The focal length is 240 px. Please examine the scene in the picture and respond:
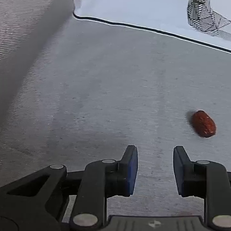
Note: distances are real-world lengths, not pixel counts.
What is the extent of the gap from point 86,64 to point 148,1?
0.160 metres

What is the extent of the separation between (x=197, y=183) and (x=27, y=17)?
0.171 m

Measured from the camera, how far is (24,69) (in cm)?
21.3

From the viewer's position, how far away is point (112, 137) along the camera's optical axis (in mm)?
245

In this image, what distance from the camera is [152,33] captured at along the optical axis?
1.049 ft

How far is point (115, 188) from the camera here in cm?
10.4

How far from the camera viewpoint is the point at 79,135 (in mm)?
241

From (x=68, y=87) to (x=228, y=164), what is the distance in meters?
0.201

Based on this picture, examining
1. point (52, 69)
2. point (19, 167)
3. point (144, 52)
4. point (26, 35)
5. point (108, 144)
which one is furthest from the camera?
point (144, 52)

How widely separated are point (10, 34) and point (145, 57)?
18.4cm

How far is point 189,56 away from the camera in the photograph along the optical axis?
31.1 centimetres

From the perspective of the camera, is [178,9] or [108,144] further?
[178,9]

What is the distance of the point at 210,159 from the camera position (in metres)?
0.246

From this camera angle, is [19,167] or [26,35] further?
[19,167]

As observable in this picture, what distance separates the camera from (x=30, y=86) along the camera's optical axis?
240 millimetres

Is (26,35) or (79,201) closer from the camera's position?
(79,201)

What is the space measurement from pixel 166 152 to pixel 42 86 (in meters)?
0.151

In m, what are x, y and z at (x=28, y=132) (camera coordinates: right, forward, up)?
(-0.089, 0.229, -0.018)

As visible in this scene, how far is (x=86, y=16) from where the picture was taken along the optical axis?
317 millimetres

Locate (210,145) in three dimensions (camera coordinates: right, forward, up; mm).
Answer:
(107, 254, -36)

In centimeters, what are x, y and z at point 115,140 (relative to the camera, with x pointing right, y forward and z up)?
(-0.1, 24.3, -2.5)

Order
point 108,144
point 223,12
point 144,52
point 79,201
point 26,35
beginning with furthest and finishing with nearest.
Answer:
point 223,12 → point 144,52 → point 108,144 → point 26,35 → point 79,201

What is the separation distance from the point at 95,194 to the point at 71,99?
188mm
